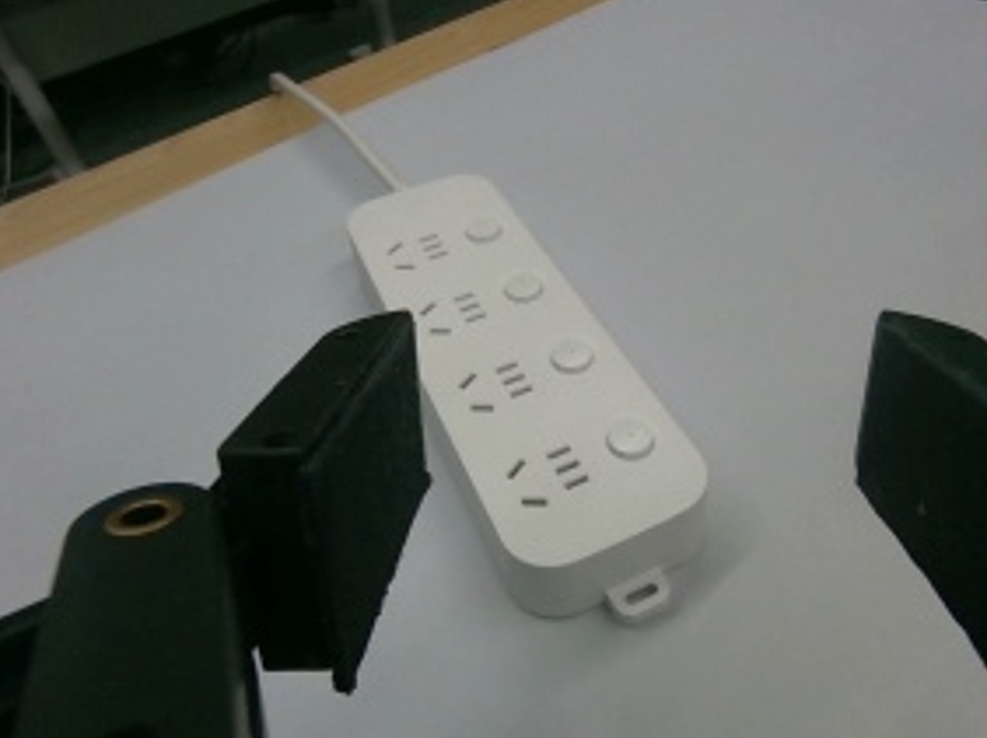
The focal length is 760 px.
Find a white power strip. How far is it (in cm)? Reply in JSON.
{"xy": [572, 449], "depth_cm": 24.5}
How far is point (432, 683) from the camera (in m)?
0.227
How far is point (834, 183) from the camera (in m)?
0.393
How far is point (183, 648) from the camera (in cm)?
5.7
